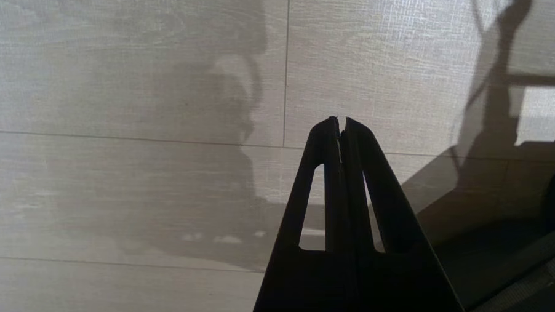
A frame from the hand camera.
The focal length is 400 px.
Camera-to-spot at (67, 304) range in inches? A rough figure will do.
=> around 26 in
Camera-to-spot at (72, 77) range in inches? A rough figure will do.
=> around 20 in
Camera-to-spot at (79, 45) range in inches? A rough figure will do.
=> around 19 in
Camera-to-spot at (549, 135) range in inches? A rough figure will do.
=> around 19 in
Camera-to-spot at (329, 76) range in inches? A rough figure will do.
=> around 18 in
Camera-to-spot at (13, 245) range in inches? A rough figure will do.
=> around 24 in
